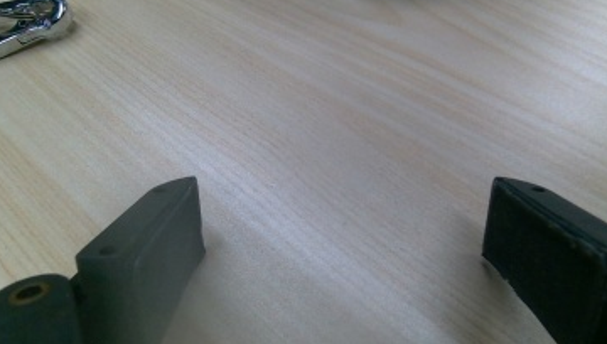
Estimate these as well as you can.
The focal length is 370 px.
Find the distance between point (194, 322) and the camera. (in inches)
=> Looks like 4 inches.
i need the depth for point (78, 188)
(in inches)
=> Close to 4 inches.
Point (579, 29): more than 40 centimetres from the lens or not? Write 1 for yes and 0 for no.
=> 0
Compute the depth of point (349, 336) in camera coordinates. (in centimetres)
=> That's 9 centimetres.
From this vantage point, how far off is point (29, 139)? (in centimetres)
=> Somewhere near 12 centimetres.
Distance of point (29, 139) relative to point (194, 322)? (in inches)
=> About 3 inches.
